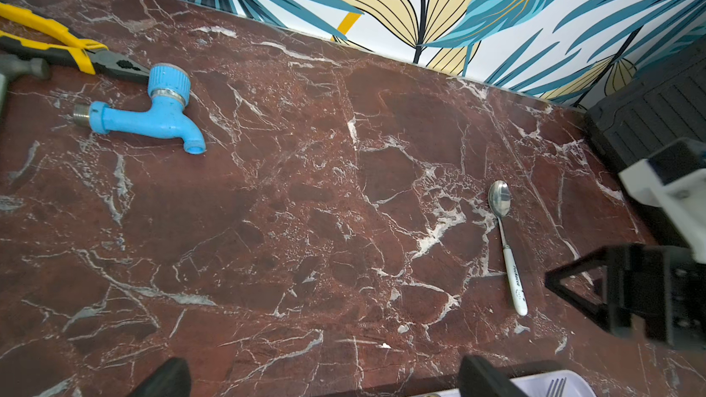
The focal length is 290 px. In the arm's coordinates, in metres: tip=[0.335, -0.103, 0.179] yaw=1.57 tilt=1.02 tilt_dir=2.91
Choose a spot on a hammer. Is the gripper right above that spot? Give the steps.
Hammer: at (9, 64)
Spot straight below the gripper: (254, 373)
Offset right in the picture ~ -0.247 m
Offset up in the picture ~ 0.232 m
Picture right, in the arm's axes = (cos(yaw), sin(yaw)) = (cos(1.57), sin(1.57)) = (0.001, 1.000)
Picture up, in the arm's axes = (-sin(yaw), cos(yaw)) = (-1.000, 0.001)
Move = offset right * picture right + offset up * picture up = -0.247 * (0.001, 1.000) + 0.232 * (-1.000, 0.001) = (-0.232, -0.247) m
Goal = tip + move = (0.335, -0.103) + (-0.232, -0.247) = (0.103, -0.350) m
Distance to move = sqrt((-0.232)**2 + (-0.247)**2) = 0.339 m
Lined up (within 0.02 m)? 0.339 >= 0.02, so no
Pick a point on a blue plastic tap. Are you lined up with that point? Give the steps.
Blue plastic tap: at (165, 122)
Spot straight below the gripper: (254, 373)
Offset right in the picture ~ -0.110 m
Offset up in the picture ~ 0.199 m
Picture right, in the arm's axes = (cos(yaw), sin(yaw)) = (cos(1.57), sin(1.57)) = (0.001, 1.000)
Picture up, in the arm's axes = (-sin(yaw), cos(yaw)) = (-1.000, 0.001)
Move = offset right * picture right + offset up * picture up = -0.110 * (0.001, 1.000) + 0.199 * (-1.000, 0.001) = (-0.199, -0.110) m
Goal = tip + move = (0.335, -0.103) + (-0.199, -0.110) = (0.136, -0.213) m
Distance to move = sqrt((-0.199)**2 + (-0.110)**2) = 0.227 m
Lined up (within 0.02 m)? 0.227 >= 0.02, so no
